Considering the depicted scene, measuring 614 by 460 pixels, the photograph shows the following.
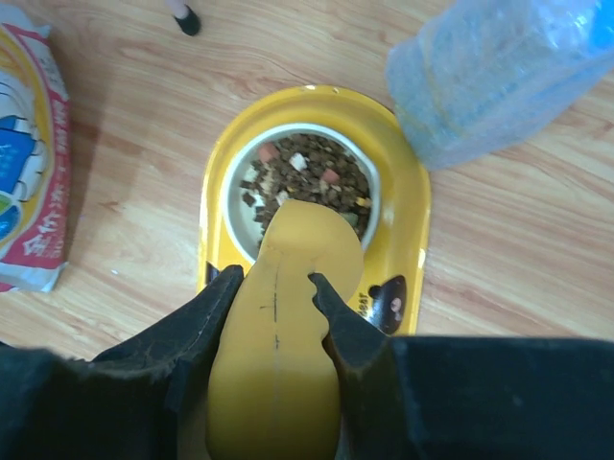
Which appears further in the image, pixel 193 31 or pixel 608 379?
pixel 193 31

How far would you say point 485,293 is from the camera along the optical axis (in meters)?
0.367

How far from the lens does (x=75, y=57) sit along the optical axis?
0.414 meters

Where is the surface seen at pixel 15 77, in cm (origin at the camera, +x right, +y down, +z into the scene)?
(-22.2, -11.7, 30.2)

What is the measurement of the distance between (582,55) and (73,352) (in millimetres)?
506

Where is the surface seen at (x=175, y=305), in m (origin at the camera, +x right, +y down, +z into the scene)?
(-0.136, 0.078, 0.419)

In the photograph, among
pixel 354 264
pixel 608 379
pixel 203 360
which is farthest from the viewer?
pixel 354 264

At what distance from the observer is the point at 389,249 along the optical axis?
13.16 inches

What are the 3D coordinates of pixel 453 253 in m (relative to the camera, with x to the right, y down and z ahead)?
(0.129, 0.021, 0.369)

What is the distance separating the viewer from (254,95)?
38.6 centimetres

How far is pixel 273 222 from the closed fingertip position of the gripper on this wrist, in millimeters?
38

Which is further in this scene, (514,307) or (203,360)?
(514,307)

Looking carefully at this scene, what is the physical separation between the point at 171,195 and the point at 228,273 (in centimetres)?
29.4

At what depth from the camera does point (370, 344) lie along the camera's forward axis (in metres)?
0.081

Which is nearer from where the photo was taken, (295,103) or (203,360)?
(203,360)

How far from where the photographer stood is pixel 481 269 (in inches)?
14.42

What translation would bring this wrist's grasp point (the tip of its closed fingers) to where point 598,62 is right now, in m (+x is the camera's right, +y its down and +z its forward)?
(0.129, -0.085, 0.019)

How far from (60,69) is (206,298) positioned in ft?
1.395

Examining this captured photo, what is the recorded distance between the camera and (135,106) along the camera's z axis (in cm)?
40.7

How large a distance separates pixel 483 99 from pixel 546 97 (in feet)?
0.093

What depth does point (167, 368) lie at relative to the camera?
6.3cm

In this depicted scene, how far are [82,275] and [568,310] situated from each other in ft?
1.553

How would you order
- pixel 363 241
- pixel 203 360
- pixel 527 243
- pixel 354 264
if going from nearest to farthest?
pixel 203 360 < pixel 354 264 < pixel 363 241 < pixel 527 243

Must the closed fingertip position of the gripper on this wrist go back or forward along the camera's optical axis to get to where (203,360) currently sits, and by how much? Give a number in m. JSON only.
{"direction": "back", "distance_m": 0.070}

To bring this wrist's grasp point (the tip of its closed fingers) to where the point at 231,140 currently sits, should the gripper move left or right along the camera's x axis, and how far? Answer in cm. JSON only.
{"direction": "left", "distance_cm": 5.8}

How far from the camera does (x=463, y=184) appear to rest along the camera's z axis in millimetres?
362

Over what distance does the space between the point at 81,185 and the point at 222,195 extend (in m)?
0.182
